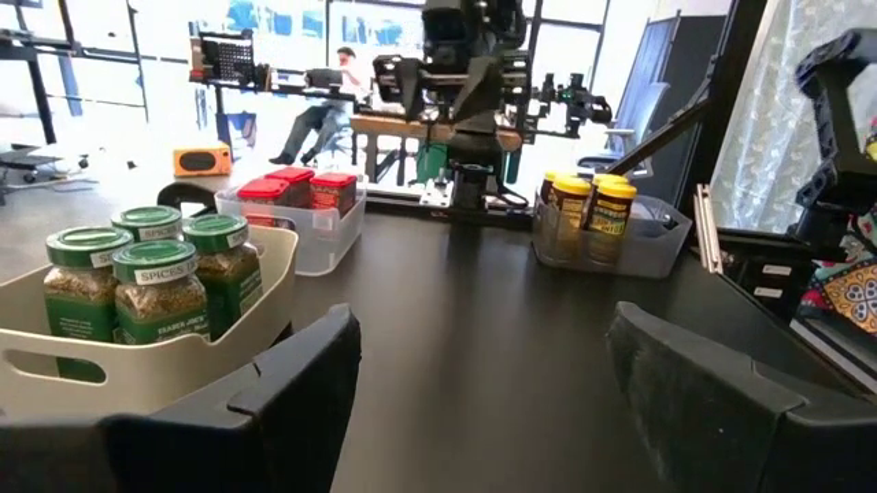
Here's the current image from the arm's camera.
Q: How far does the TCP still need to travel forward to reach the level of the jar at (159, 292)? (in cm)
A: 16.6 cm.
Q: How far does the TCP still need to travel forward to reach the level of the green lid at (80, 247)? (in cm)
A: 16.9 cm.
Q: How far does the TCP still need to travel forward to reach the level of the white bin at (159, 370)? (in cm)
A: 12.6 cm.
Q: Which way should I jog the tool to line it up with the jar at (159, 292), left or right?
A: Left.
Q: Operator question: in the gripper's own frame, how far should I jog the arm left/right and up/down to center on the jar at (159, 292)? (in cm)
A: Left: 19.7 cm, down: 6.9 cm.
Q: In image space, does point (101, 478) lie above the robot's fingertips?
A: No.
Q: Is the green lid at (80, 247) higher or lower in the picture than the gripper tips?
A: Higher.
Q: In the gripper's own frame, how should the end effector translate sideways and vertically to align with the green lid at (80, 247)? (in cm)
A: Left: 24.4 cm, down: 3.9 cm.
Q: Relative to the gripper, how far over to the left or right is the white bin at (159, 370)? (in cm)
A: Left: 18.0 cm.
